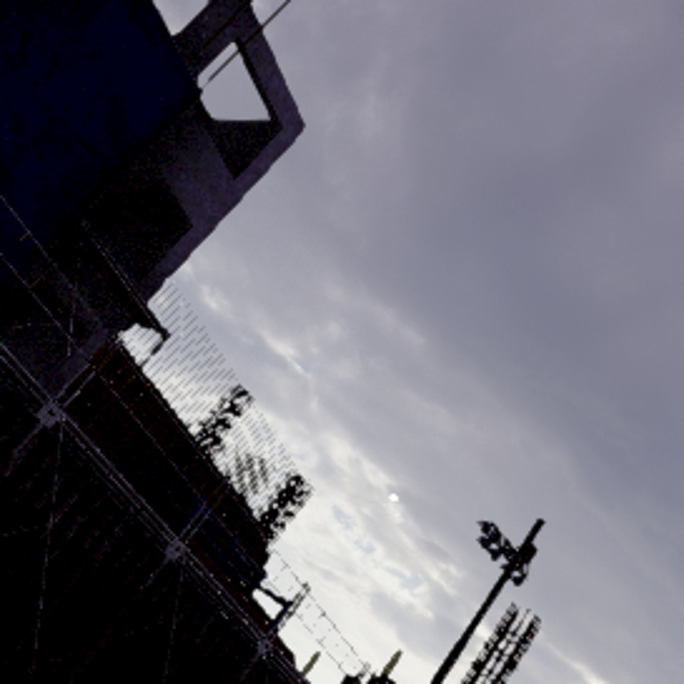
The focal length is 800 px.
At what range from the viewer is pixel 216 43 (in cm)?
2013

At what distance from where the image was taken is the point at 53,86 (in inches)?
594

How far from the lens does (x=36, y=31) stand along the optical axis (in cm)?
1451

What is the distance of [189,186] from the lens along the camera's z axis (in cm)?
2051

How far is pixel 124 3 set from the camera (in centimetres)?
1589

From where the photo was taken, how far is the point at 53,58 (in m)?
14.9

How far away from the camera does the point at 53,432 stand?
13339 mm

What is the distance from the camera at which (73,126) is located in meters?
15.6
